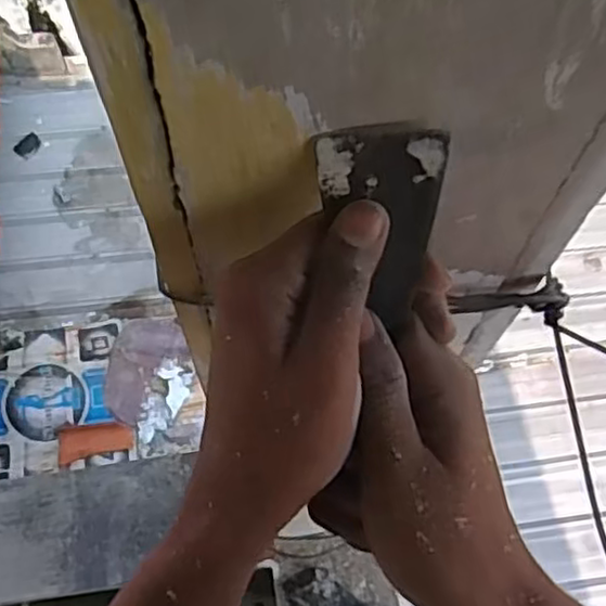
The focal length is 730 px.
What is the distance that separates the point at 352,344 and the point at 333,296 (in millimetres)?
18

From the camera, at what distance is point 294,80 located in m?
0.223

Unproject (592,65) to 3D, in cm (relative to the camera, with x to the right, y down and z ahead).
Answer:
(9.2, -7.6, 24.2)

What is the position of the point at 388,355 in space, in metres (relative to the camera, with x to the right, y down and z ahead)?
(0.031, 0.019, 0.274)

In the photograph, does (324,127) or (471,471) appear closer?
(324,127)

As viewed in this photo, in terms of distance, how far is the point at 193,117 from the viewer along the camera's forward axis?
230 millimetres

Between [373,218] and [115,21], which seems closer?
[115,21]

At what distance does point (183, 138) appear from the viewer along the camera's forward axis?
0.787 feet

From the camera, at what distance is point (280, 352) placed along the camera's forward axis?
258 millimetres

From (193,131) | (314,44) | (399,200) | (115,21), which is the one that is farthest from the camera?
(399,200)

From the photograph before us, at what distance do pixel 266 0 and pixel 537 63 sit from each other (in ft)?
0.316

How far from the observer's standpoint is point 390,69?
0.738 feet

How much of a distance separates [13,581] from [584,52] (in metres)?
1.469

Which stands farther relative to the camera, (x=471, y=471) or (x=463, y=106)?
(x=471, y=471)

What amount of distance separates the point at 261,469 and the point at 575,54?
0.564ft

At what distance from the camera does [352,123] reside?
0.246 m

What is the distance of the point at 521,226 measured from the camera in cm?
34.3

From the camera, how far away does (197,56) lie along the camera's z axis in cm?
20.5

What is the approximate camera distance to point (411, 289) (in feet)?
0.914

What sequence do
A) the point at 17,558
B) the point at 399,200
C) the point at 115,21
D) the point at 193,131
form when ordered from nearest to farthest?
the point at 115,21 < the point at 193,131 < the point at 399,200 < the point at 17,558

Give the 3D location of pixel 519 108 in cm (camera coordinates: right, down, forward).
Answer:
(7.4, -6.7, 25.7)

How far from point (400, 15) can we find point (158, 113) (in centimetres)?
7.8

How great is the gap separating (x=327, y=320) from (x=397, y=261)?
37mm
